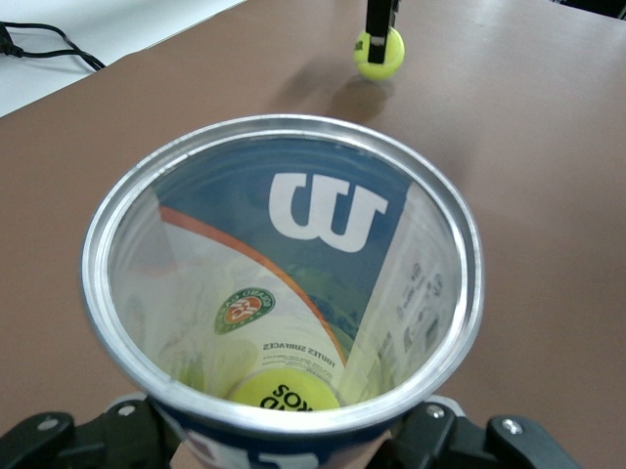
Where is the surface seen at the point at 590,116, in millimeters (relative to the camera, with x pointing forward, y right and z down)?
(519, 379, -169)

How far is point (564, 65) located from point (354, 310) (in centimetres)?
67.2

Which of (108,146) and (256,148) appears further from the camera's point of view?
(108,146)

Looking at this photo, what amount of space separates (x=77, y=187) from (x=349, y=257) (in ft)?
1.003

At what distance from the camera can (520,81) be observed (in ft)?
1.865

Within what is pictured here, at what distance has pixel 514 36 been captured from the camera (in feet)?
2.236

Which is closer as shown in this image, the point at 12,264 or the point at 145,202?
the point at 145,202

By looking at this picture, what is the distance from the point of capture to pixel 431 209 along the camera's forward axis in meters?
0.128

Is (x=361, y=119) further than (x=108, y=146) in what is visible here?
Yes

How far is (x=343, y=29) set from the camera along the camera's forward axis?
2.077ft

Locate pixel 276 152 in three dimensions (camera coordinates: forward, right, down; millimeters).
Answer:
(145, -15, -33)

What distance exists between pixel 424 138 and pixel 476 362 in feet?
0.899

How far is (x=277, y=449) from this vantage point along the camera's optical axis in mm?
82

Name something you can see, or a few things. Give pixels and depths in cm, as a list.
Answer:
- held ball [393, 50]: 47.8 cm

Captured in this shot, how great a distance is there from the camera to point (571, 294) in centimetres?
32.1

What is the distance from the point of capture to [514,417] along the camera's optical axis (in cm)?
10.5

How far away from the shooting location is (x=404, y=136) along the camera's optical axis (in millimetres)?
448

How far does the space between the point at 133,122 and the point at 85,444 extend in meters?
0.393
